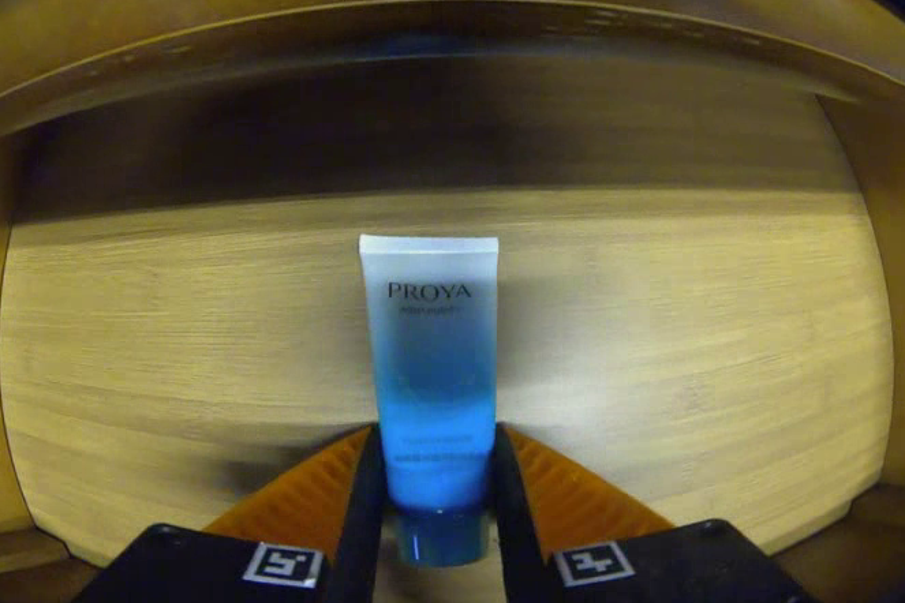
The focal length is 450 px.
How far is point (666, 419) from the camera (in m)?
0.147
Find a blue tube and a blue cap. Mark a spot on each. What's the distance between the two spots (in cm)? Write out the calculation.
Blue tube: pixel (427, 274), depth ≈ 11.6 cm
Blue cap: pixel (440, 534), depth ≈ 11.7 cm
Offset in the image plane ≈ 9.5 cm
Depth offset = 11.7 - 11.6 = 0.1 cm
Distance = sqrt(offset in the image plane^2 + depth offset^2) = sqrt(9.5^2 + 0.1^2) = 9.5 cm
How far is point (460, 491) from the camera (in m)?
0.120
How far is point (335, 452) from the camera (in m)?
0.124
